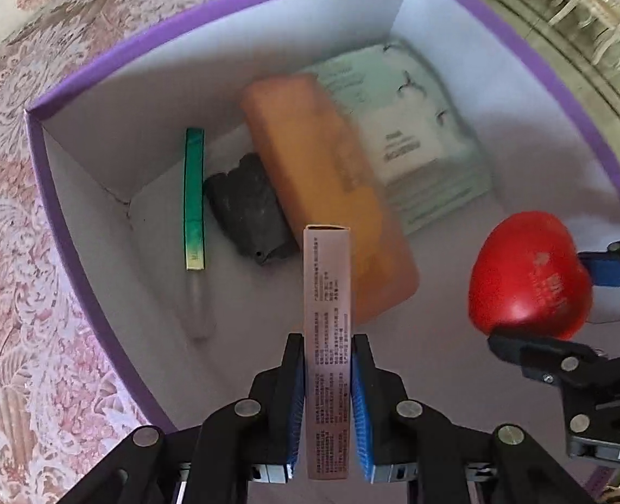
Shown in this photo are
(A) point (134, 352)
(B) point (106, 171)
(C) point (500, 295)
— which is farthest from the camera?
(B) point (106, 171)

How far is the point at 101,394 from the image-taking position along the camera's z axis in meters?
0.178

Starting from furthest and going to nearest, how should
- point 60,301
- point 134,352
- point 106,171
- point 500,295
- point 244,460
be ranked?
1. point 60,301
2. point 106,171
3. point 500,295
4. point 134,352
5. point 244,460

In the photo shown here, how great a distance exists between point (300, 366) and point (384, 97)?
0.162m

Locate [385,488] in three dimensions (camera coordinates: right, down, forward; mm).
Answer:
(48, 156, 177)

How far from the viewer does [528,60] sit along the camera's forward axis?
0.455 ft

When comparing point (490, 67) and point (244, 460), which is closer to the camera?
point (244, 460)

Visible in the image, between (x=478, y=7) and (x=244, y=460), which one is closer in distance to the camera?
(x=244, y=460)

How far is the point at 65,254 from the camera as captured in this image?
3.30 inches

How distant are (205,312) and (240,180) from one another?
0.081 m

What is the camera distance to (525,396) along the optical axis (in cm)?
19.8

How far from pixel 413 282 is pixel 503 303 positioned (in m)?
0.050

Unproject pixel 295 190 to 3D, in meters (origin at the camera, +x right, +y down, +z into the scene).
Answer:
(-0.007, -0.030, 0.159)

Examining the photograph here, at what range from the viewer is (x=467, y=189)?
0.685 feet

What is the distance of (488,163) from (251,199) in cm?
17.2

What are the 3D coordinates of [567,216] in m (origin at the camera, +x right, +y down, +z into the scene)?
(0.175, -0.025, 0.178)

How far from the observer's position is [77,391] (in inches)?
6.93

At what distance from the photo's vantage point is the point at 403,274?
16.3 centimetres

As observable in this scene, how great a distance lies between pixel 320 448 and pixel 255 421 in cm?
4.4

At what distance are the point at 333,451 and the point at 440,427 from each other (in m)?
0.051

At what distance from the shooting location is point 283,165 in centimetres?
16.1

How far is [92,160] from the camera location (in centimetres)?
14.8

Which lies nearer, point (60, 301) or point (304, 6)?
point (304, 6)
